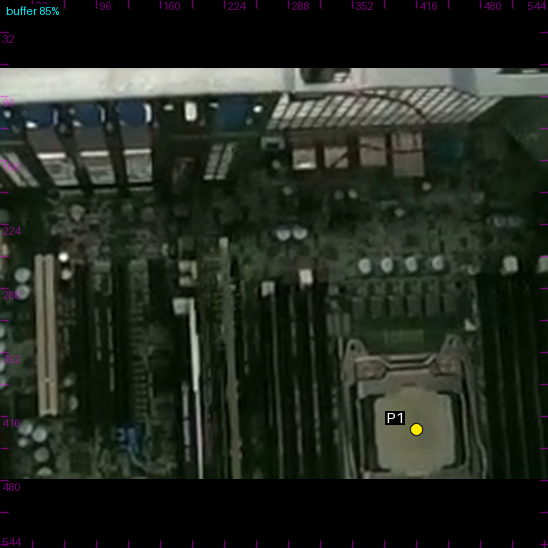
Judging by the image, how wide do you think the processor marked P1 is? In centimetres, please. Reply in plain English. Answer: Maybe 4.7 cm.
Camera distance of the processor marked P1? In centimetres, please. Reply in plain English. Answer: The depth is 45.5 cm.
